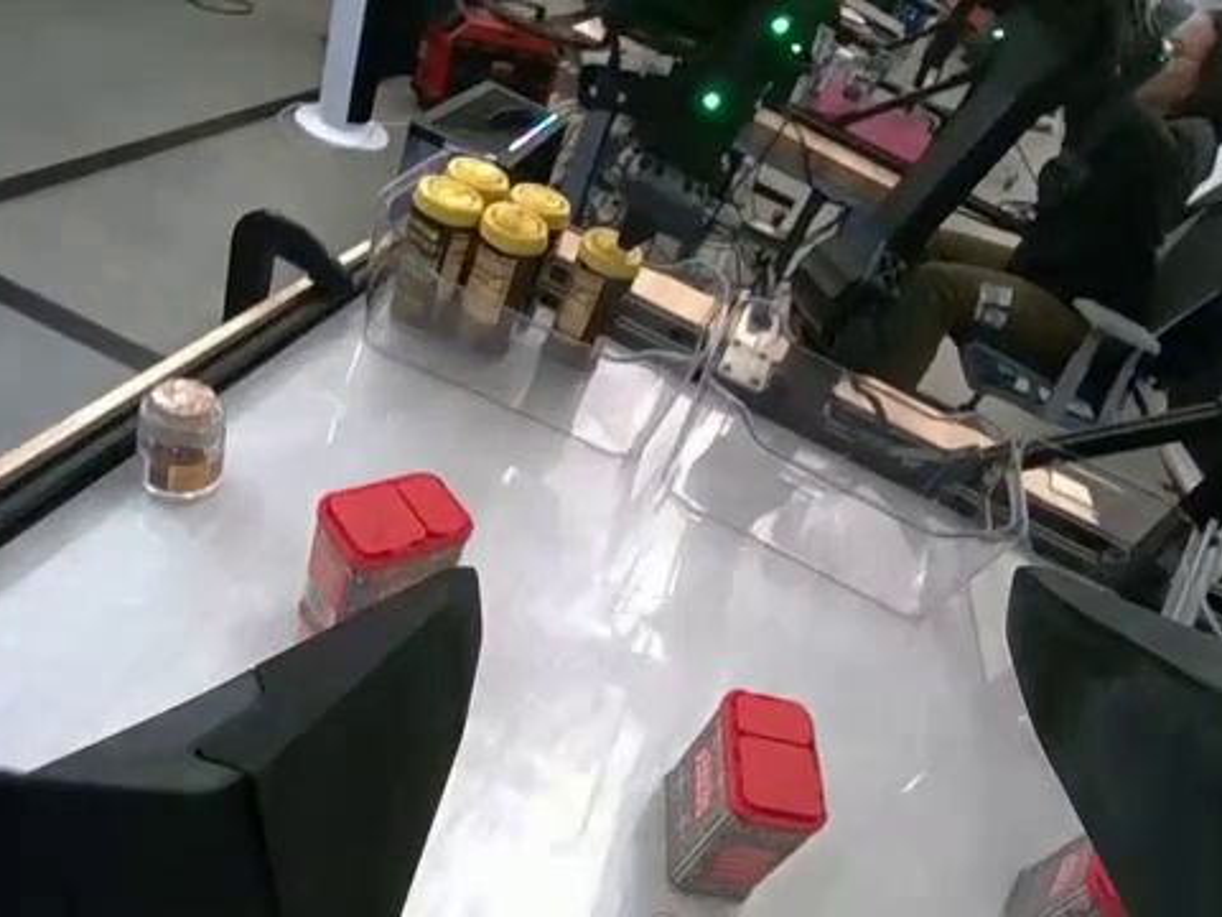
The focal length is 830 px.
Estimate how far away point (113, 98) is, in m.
2.406
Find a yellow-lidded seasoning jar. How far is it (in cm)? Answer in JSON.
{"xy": [449, 205], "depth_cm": 58.3}
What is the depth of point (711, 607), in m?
0.550
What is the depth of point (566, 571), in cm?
52.4
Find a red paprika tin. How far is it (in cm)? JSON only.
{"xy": [742, 780], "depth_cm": 36.1}
